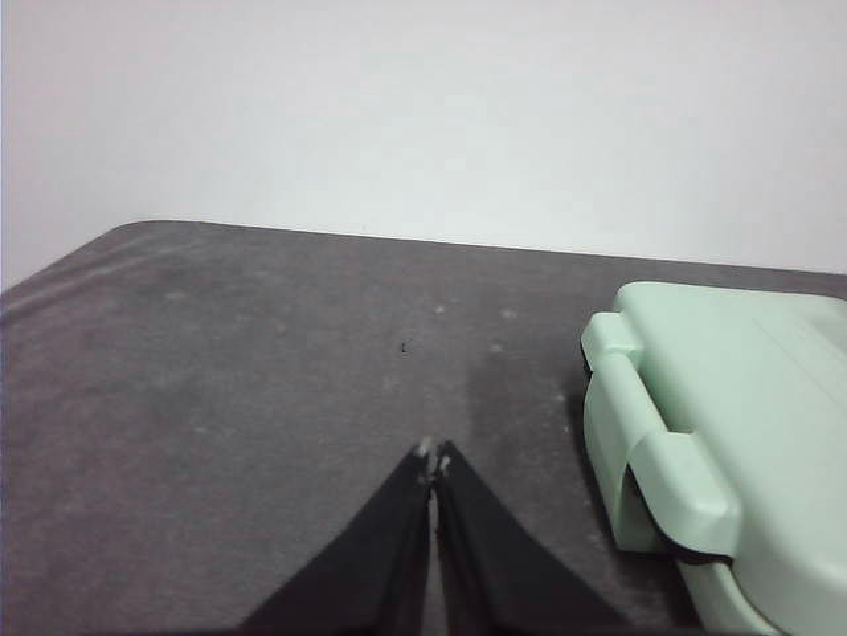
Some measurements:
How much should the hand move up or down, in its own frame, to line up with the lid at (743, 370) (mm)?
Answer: It's 58 millimetres down.
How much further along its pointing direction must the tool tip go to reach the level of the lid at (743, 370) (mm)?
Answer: 167 millimetres from the fingertips.
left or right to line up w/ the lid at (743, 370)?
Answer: right
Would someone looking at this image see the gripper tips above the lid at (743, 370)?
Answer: No.
